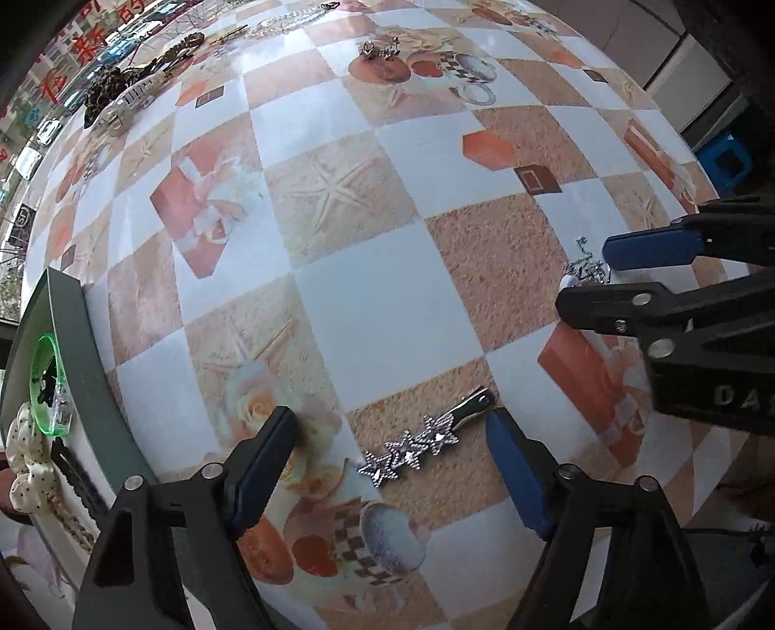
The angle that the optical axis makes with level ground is 79°.
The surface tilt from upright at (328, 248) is 90°.
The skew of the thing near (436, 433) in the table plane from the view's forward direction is 60°.
